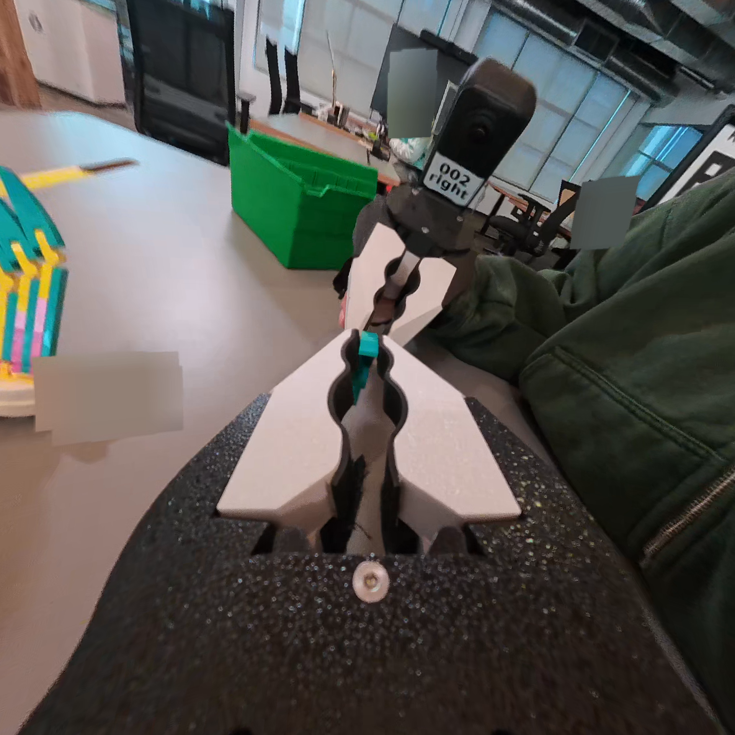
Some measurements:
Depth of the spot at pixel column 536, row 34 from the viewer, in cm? Maybe 473.5 centimeters.
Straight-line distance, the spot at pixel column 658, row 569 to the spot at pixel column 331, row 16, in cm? I'd say 718.9 centimeters.
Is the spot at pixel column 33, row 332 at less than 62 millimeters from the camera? No.
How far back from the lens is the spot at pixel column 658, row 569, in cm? Depth: 19.3 centimeters.
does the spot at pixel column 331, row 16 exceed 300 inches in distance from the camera No.
